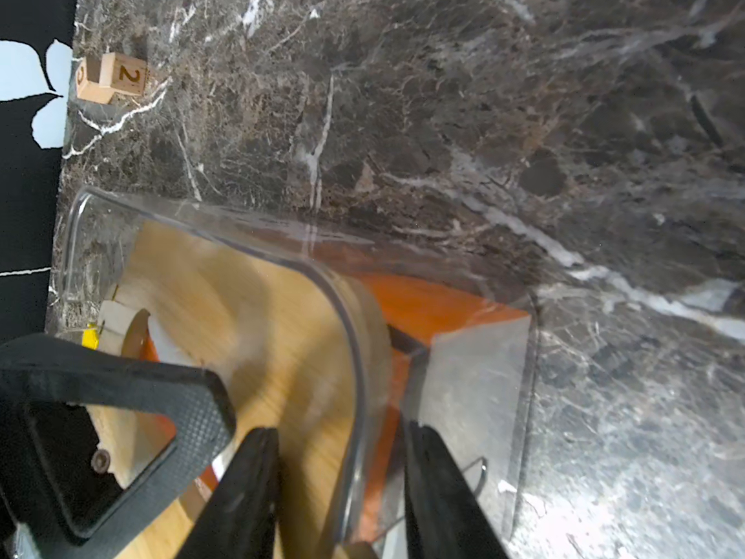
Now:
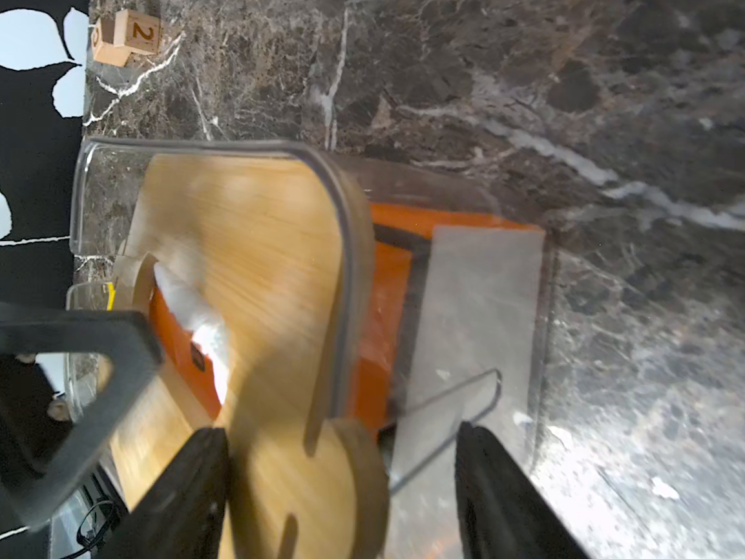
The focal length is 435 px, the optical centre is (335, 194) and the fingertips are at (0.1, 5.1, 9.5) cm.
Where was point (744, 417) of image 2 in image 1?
[698, 493]
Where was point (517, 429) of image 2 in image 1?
[500, 497]
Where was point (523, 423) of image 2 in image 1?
[505, 492]
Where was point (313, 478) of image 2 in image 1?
out of view
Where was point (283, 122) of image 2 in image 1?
[269, 176]
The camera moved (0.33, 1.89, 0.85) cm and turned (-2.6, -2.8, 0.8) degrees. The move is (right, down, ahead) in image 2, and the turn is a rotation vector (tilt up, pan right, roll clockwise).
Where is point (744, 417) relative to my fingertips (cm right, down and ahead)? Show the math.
Match in image 1: (698, 493)
Lens distortion: small, but non-square pixels can throw off triangulation
Depth by eye ≈ 11.9 cm
Right of the camera ≈ 11.2 cm
Down from the camera ≈ 5.7 cm
From the fingertips = (right, down, depth) - fingertips = (11.2, 5.7, 11.9) - (0.1, 5.1, 9.5) = (11.1, 0.6, 2.4) cm
If I closed now, would that point be between the fingertips? no
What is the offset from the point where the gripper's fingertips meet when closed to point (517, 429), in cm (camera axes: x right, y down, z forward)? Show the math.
Match in image 1: (500, 497)
Lens distortion: small, but non-square pixels can throw off triangulation
Depth by eye ≈ 15.6 cm
Right of the camera ≈ 6.5 cm
Down from the camera ≈ 7.8 cm
From the fingertips = (right, down, depth) - fingertips = (6.5, 7.8, 15.6) - (0.1, 5.1, 9.5) = (6.4, 2.7, 6.1) cm
If I closed now, would that point be between the fingertips? no
